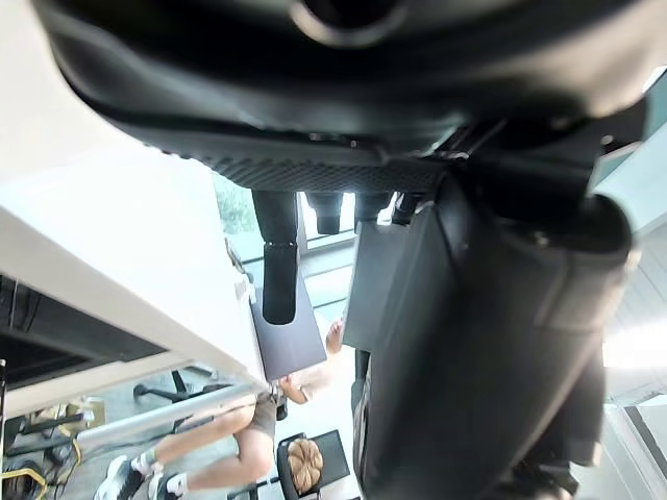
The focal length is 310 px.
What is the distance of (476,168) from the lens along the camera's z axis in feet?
0.174

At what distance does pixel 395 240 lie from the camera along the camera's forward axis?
128 mm

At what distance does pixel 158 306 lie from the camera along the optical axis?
27.1 centimetres

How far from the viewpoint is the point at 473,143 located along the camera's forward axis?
52mm

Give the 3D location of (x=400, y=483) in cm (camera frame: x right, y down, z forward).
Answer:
(1.2, 5.1, 7.3)

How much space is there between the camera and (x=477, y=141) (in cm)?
5.2

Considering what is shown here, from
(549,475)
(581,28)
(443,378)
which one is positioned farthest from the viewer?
(549,475)

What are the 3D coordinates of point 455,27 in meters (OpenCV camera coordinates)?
(0.013, -0.028, 0.036)

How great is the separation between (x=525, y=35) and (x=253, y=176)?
5.8 centimetres

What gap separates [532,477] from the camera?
73 millimetres

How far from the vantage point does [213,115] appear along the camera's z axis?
0.158 ft

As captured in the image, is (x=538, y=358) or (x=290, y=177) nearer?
(x=538, y=358)

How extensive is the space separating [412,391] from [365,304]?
0.279 ft

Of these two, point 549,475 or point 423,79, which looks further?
point 549,475

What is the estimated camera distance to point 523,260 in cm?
4.5

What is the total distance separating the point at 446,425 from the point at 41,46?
312 millimetres

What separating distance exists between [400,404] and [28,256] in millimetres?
196

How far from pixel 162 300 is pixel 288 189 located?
25.0 centimetres

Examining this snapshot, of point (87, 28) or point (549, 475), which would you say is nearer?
point (87, 28)

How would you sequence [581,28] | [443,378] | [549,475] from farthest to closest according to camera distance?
[549,475], [443,378], [581,28]

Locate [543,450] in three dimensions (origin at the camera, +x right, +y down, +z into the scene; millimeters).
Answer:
(48, 45, 76)

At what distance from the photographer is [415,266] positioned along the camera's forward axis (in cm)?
6.1

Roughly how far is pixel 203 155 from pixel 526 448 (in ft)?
0.272
